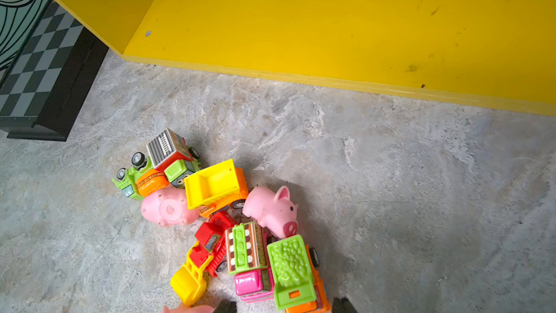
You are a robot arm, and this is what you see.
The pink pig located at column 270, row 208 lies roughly 2.8 inches from the fingertips.
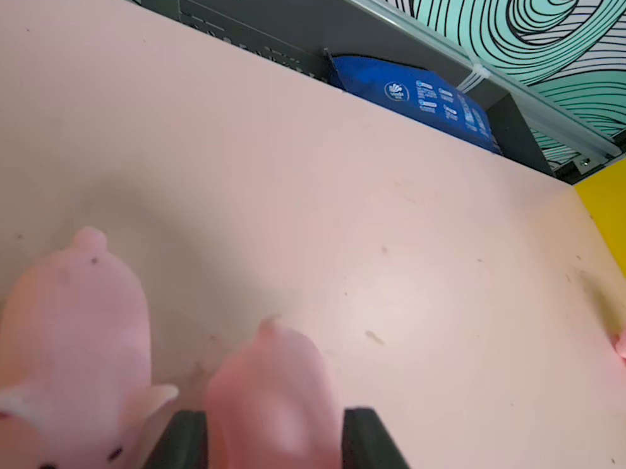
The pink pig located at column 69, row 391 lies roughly 1.8 inches from the fingertips.
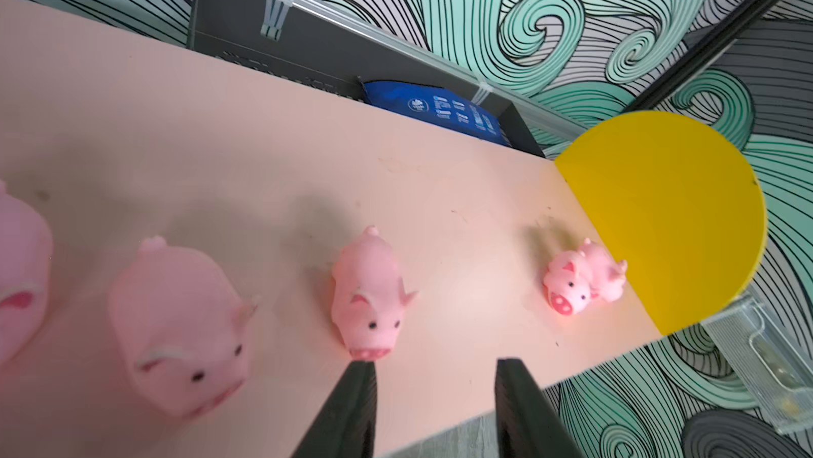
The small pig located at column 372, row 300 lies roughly 1.8 inches from the fingertips.
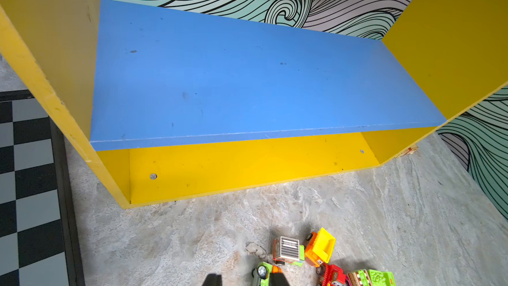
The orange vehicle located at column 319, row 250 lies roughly 8.7 inches from the fingertips.
